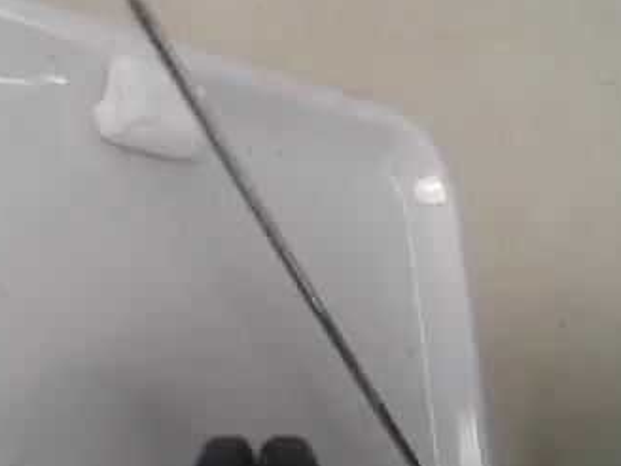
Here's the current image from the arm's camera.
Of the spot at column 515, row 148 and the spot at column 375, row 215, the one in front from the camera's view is the spot at column 375, row 215.
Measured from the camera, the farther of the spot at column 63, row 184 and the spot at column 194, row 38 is the spot at column 194, row 38.
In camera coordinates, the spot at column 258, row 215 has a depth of 0.25 m.
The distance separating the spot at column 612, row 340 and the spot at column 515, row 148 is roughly 0.09 m.
